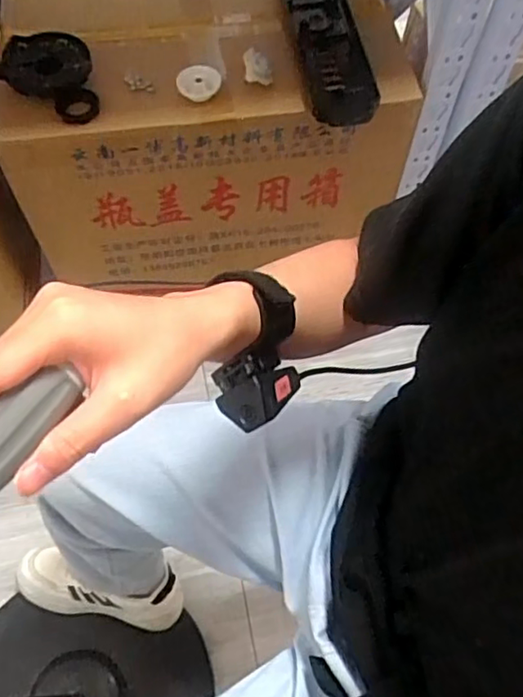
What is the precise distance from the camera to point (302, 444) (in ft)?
2.067

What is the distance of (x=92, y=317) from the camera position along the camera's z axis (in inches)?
10.80

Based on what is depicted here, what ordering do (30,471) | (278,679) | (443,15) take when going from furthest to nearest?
(443,15) > (278,679) > (30,471)

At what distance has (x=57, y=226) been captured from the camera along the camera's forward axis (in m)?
0.984

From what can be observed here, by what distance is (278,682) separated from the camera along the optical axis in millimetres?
581

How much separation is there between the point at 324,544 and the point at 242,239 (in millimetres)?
598

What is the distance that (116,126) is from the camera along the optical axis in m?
0.792

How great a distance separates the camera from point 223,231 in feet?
3.331

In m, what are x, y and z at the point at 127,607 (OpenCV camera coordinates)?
(-0.213, 0.407, 0.985)

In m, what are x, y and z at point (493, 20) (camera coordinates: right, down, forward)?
(0.282, -0.399, 0.737)

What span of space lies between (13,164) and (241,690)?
0.718 m

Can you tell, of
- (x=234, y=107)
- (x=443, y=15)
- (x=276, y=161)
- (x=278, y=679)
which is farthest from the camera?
(x=276, y=161)

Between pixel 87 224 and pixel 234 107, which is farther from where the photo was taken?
pixel 87 224

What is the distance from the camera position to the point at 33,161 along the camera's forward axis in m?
0.842

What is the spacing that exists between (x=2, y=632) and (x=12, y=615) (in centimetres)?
3.1

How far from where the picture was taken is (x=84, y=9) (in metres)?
0.903

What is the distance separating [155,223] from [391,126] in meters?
0.390

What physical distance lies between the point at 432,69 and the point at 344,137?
5.57 inches

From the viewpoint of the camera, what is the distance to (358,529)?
54.5cm

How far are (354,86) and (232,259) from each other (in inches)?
15.12

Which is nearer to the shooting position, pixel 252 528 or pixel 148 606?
pixel 252 528

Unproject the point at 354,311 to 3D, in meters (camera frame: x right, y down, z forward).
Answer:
(0.066, -0.027, 0.440)

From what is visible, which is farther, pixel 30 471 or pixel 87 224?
pixel 87 224
